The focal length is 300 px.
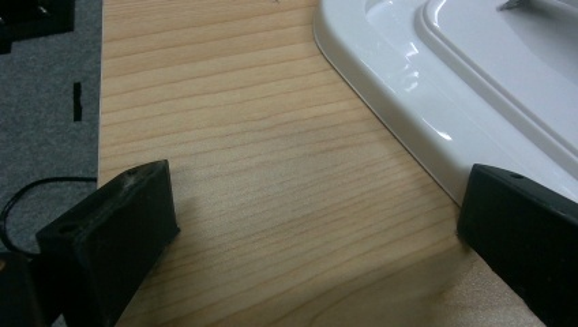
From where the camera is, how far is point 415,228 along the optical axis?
99 millimetres

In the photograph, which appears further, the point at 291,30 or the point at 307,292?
the point at 291,30

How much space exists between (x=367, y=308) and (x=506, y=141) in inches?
3.19

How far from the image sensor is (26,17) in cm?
90.7

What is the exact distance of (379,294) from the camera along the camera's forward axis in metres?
0.090

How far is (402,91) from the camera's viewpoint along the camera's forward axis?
107 mm

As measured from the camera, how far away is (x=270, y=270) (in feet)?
0.308

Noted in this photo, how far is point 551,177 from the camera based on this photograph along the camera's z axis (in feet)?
0.340

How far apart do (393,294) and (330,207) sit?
0.033 m

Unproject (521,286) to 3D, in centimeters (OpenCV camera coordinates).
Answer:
(5.3, 2.8, 6.7)

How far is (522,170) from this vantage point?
0.339ft

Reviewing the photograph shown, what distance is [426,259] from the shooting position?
0.095 meters

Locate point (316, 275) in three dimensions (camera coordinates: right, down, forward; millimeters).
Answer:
(9, 35, 93)

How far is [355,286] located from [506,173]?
5.3cm

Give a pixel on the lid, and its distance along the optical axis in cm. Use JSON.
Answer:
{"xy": [477, 87], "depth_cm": 11.9}

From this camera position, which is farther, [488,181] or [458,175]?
[458,175]

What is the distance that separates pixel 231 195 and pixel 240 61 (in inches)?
2.37

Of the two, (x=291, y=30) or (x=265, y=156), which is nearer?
(x=265, y=156)
